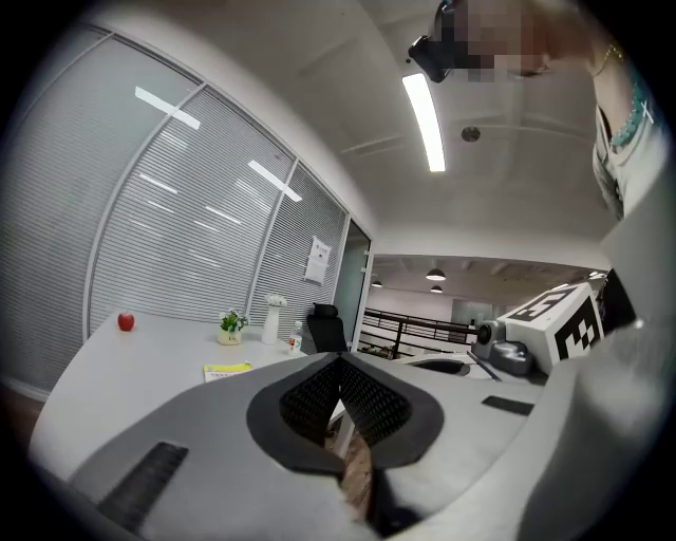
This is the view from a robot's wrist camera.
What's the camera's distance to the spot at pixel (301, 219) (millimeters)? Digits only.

1631

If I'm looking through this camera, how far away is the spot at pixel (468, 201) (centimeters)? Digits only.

237.8

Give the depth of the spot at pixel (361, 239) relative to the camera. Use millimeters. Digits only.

2967

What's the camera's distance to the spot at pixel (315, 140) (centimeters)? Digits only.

164.6

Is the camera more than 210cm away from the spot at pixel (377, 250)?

yes

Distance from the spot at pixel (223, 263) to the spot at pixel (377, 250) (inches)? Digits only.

106.9

